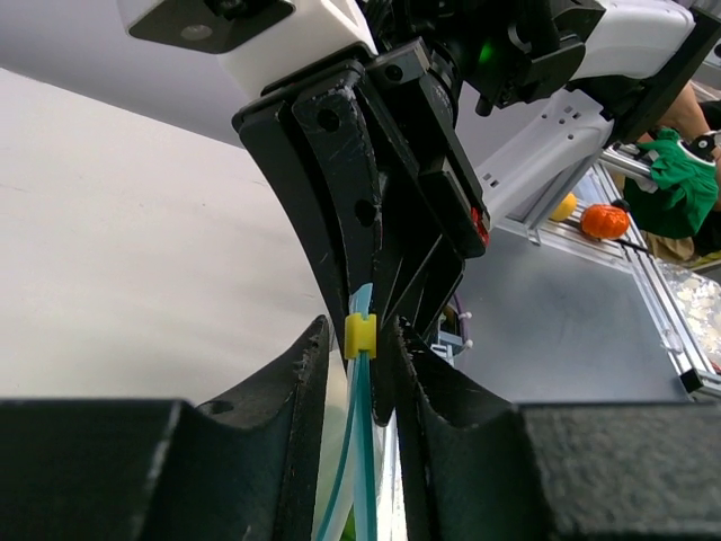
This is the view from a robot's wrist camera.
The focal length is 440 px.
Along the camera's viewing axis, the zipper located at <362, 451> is 14 centimeters out.
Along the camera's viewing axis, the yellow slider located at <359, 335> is 15 centimeters out.
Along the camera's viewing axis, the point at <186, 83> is 68 centimeters out.
